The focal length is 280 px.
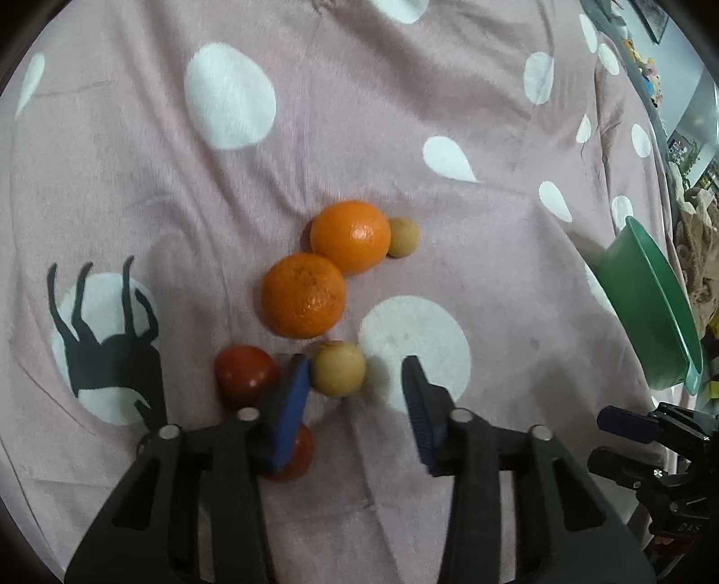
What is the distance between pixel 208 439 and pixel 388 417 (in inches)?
3.38

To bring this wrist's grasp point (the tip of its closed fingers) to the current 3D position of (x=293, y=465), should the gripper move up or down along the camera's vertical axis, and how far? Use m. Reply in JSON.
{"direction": "down", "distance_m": 0.031}

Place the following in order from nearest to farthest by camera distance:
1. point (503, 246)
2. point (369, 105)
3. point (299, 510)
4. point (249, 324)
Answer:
1. point (299, 510)
2. point (249, 324)
3. point (369, 105)
4. point (503, 246)

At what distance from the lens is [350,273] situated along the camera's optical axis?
148 mm

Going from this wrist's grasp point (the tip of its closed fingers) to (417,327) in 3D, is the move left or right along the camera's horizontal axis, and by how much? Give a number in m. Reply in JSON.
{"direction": "right", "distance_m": 0.033}

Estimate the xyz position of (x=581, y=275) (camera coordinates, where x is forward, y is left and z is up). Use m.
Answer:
(0.175, -0.184, 0.016)

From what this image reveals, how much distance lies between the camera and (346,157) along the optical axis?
16.1cm

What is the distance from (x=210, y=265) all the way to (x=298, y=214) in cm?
6.2

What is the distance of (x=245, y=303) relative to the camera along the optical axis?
0.134 meters

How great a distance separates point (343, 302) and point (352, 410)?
52 millimetres

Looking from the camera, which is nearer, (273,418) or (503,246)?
(273,418)

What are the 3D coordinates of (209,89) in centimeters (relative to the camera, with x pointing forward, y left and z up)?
(10.0, 8.0, 10.9)

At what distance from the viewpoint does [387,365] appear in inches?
5.49

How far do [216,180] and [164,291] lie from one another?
0.218 feet

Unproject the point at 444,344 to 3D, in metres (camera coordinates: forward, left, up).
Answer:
(0.152, -0.048, -0.029)

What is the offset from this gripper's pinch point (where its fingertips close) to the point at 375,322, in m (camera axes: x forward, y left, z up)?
(0.021, -0.009, 0.019)

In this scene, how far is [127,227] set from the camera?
9.3 centimetres

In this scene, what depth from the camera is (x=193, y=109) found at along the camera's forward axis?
0.102m

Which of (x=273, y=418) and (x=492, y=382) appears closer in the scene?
(x=273, y=418)

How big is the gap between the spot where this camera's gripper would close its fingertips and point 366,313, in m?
0.034

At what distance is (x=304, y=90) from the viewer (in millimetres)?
142

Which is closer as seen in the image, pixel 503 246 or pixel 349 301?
pixel 349 301

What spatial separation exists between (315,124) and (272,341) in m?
0.133

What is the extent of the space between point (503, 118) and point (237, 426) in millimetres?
334

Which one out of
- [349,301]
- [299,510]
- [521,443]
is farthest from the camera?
[349,301]

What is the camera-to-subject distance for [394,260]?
0.583 ft

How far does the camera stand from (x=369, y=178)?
0.165 meters
